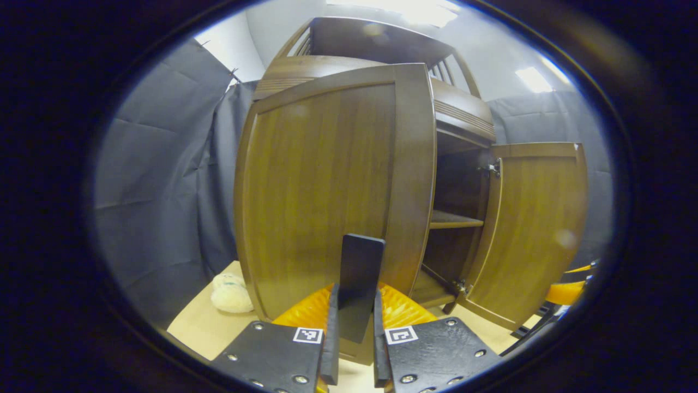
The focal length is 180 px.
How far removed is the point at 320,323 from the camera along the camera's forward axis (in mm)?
78

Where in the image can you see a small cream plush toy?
(232, 295)

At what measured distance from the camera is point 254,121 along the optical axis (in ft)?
0.55
